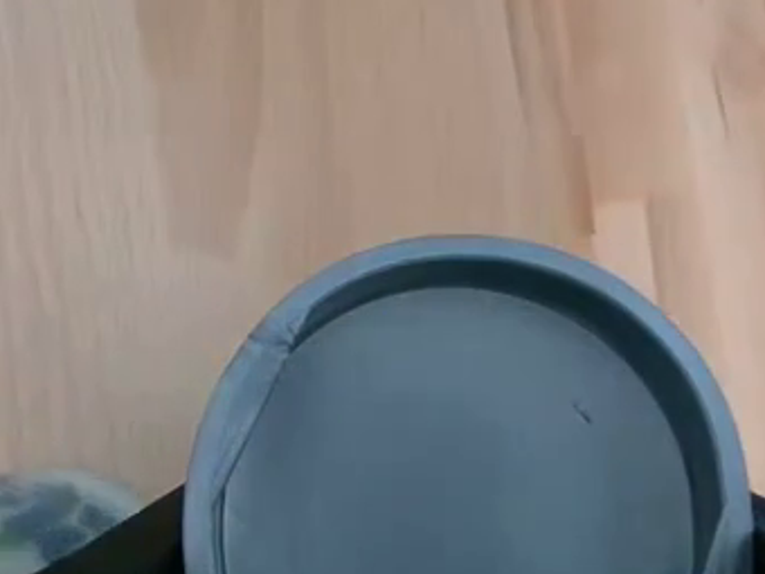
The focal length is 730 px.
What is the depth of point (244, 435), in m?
0.095
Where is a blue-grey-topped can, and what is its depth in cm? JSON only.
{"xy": [469, 527], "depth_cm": 10.0}
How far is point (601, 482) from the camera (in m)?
0.100
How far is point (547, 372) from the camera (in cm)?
10.2
